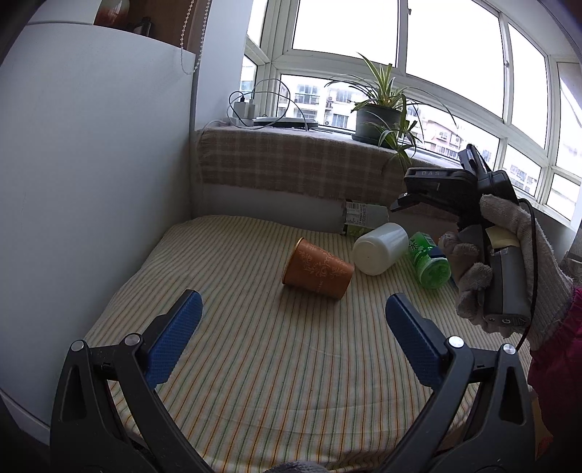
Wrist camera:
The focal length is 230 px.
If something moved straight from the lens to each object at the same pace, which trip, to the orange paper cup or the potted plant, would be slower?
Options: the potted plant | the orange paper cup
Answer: the potted plant
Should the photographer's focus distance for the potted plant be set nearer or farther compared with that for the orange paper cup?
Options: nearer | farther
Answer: farther
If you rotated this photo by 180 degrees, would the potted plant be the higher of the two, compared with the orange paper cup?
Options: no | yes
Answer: no
